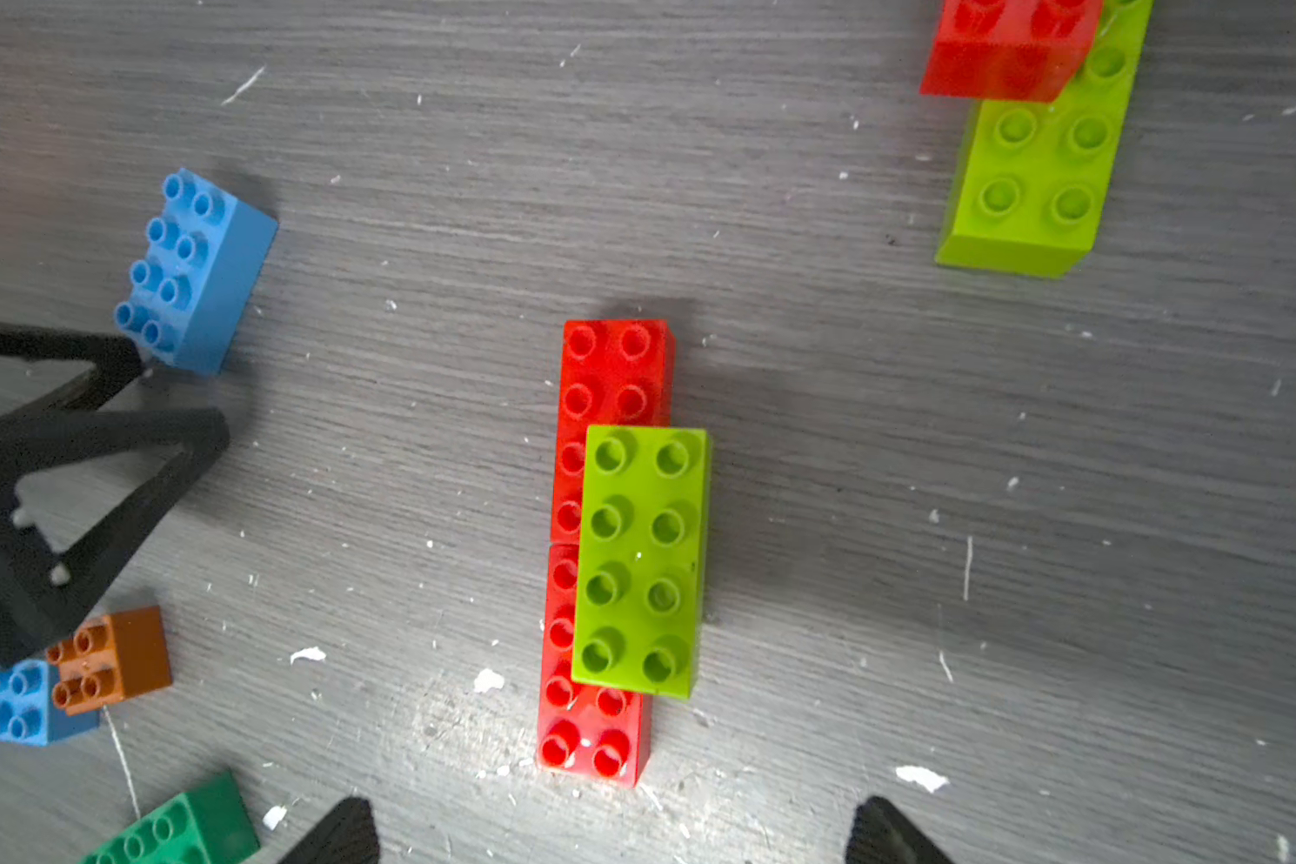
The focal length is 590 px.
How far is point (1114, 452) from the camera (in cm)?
15.5
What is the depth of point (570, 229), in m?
0.199
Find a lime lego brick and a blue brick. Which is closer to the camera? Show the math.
Lime lego brick: at (644, 466), depth ≈ 15.1 cm
Blue brick: at (210, 234), depth ≈ 21.9 cm
Comparison: 15.1 < 21.9
Closer: lime lego brick
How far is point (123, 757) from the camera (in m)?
0.249
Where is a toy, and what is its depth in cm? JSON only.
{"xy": [192, 840], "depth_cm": 21.4}
